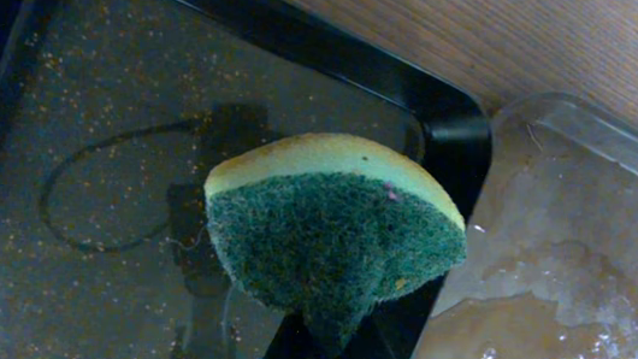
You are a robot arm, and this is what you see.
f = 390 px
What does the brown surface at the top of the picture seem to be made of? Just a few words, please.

Wood, or a wood-look material

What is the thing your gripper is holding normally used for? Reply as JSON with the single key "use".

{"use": "scrubbing and cleaning dishes or surfaces"}

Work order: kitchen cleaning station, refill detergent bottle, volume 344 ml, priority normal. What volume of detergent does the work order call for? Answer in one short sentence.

The work order calls for 344 ml of detergent.

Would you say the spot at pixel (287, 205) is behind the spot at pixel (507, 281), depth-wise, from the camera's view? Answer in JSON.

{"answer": false}

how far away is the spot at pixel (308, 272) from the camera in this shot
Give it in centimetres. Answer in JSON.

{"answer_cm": 7.8}

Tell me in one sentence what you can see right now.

A green and yellow sponge is pinched over a black tray dotted with small specks, with a clear plastic container to the right and a brown wood-grain surface behind.

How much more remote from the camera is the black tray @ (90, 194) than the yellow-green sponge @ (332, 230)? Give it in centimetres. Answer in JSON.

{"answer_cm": 8.1}

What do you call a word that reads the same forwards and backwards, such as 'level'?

A palindrome

